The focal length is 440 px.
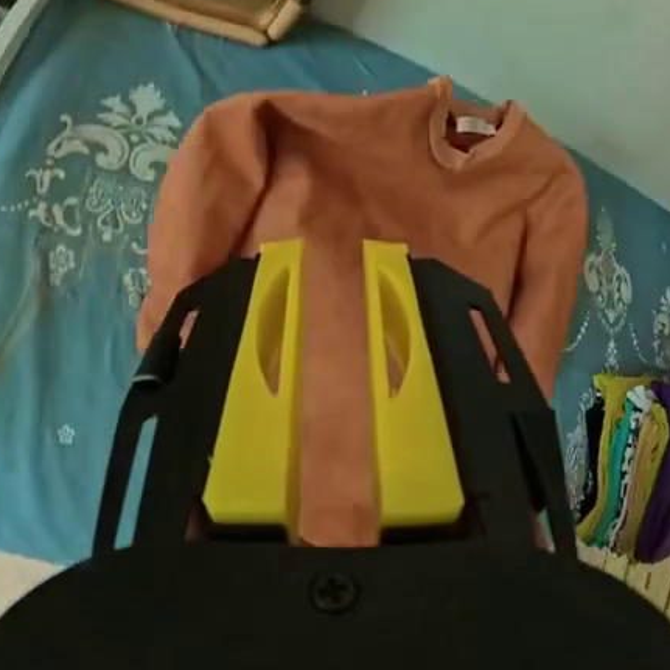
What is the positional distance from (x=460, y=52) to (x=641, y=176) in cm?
79.5

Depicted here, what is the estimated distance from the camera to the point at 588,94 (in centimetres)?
87.0

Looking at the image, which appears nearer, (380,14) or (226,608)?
(226,608)

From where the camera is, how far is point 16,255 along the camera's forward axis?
572 millimetres

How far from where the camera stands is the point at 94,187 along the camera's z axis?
2.056ft

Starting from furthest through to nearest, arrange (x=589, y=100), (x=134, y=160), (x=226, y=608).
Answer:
1. (x=589, y=100)
2. (x=134, y=160)
3. (x=226, y=608)

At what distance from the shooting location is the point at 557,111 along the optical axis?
0.96 m

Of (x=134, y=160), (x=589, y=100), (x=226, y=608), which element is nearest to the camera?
(x=226, y=608)

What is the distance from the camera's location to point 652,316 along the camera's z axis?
49.66 inches

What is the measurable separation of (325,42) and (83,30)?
1.682 ft

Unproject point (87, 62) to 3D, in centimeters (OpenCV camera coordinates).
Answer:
(-45.7, -47.6, 61.6)

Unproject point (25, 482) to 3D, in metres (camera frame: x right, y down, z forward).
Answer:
(-0.470, 0.246, 0.565)

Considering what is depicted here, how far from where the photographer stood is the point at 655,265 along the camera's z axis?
129.8 cm

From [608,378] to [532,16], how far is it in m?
0.93

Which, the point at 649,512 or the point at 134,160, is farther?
the point at 649,512

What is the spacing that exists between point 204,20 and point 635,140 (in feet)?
3.86

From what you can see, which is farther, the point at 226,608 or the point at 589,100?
the point at 589,100

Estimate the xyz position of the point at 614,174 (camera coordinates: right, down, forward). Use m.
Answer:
(0.908, -0.481, 1.174)

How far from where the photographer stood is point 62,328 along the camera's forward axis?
60.5 centimetres

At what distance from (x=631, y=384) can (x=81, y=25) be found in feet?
5.15

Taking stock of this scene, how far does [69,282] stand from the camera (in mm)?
609

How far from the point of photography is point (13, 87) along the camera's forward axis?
0.55 meters

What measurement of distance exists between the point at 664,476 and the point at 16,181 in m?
1.50
